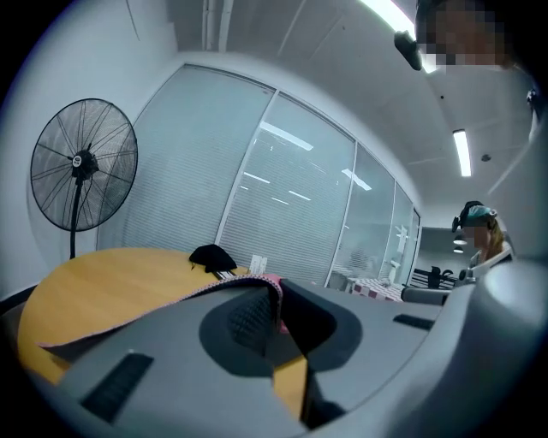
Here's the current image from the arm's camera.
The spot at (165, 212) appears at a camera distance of 723 mm.
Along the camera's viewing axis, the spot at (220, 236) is 843 mm out.
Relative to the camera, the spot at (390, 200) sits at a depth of 1503 mm.
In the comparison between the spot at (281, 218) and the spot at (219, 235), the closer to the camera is the spot at (219, 235).
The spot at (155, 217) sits 698 mm from the camera.
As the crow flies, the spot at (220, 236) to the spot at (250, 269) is 335 mm.
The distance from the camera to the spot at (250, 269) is 663 mm.
